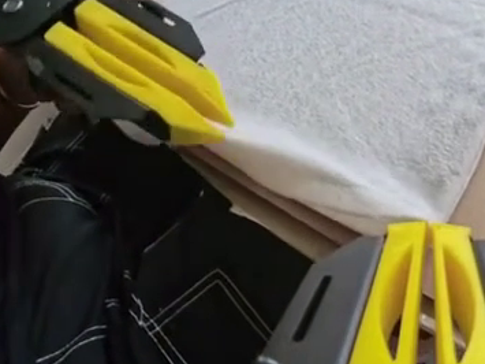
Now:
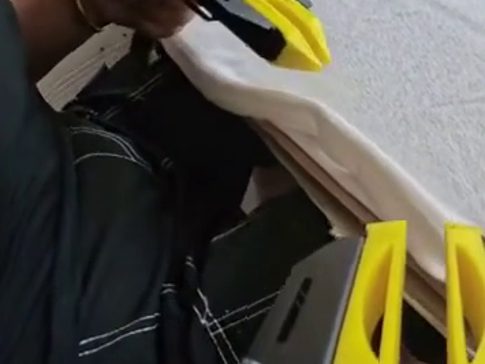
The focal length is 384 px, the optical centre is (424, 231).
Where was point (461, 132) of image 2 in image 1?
[349, 94]
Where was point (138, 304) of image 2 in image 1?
[84, 319]
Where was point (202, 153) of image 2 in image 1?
[135, 181]
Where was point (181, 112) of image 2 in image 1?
[112, 150]
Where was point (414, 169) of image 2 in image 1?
[305, 137]
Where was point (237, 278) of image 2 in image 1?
[164, 276]
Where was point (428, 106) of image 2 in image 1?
[317, 79]
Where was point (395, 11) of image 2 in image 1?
[287, 7]
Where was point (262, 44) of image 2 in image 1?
moved
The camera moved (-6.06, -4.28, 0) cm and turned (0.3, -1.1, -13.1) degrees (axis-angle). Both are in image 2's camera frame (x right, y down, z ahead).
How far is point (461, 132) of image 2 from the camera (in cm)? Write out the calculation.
In image 1: (349, 94)
Lens distortion: too large to triangulate
Depth ≈ 31.4 cm
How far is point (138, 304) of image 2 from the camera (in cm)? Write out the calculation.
In image 1: (84, 319)
Lens distortion: too large to triangulate
Depth ≈ 22.5 cm
